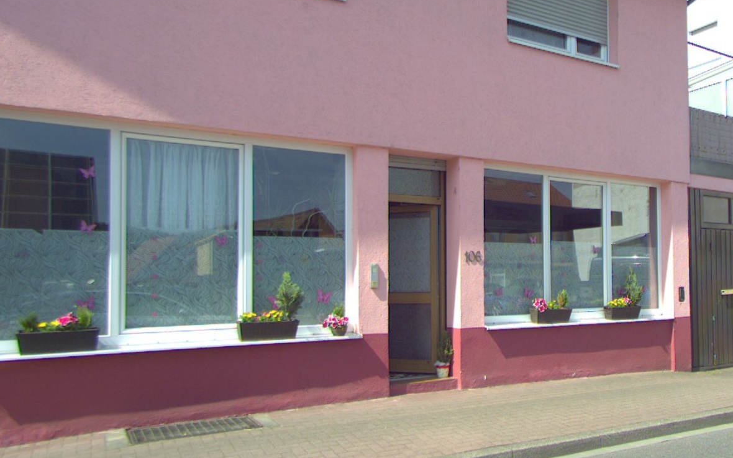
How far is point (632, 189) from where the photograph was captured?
9.38 meters

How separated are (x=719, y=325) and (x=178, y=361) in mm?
8088

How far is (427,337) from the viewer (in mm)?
8095

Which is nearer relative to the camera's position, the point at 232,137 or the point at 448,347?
the point at 232,137

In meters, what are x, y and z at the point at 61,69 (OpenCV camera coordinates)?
(-2.55, -1.29, 5.75)

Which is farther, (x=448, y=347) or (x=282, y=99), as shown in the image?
(x=448, y=347)

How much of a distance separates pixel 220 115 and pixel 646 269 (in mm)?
6436

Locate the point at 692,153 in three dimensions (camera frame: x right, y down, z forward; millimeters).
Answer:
(5236, -1185, 9247)

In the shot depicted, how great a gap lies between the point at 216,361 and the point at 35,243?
1.81 m

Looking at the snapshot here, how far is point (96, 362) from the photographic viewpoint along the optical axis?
5.74 m

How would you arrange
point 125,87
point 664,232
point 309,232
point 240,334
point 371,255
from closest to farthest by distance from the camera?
1. point 125,87
2. point 240,334
3. point 371,255
4. point 309,232
5. point 664,232

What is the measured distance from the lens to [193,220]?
6.44 metres

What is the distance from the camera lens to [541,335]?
25.3 ft

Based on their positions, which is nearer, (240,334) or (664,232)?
(240,334)

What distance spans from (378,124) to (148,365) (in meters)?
3.27

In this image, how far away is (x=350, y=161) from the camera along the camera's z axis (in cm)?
696

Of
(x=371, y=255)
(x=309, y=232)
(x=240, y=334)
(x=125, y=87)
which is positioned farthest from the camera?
(x=309, y=232)

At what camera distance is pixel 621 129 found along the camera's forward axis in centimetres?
841

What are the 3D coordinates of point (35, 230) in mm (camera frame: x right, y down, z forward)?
(-2818, 29, 5799)

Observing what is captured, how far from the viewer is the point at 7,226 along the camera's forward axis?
6702mm

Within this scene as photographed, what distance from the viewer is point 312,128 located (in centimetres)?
657

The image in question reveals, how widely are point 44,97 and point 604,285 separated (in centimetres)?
694

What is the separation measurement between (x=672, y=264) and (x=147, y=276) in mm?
7185
